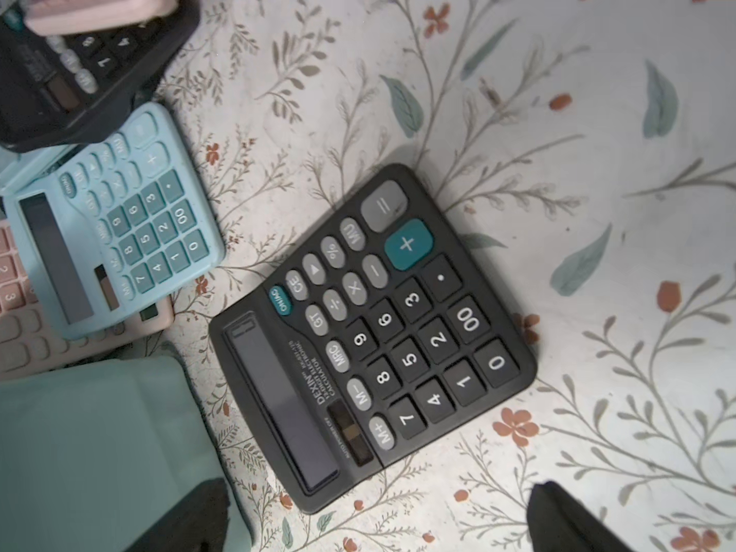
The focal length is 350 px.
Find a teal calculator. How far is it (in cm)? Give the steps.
Pixel: (113, 225)
Endpoints: (26, 269), (198, 177)
Size in pixels = sqrt((198 - 26)^2 + (269 - 177)^2) = 195 px
Real size ≈ 15.1 cm
Depth = focal length * real size / size in pixels = 350 * 15.1 / 195 = 27.1 cm
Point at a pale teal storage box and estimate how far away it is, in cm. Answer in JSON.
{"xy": [48, 463], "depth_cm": 19.6}
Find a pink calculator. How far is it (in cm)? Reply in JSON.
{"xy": [21, 348], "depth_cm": 27.5}
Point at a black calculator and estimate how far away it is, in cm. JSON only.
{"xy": [48, 91], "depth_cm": 22.9}
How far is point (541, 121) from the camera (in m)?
0.15
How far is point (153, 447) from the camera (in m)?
0.25
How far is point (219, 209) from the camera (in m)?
0.25
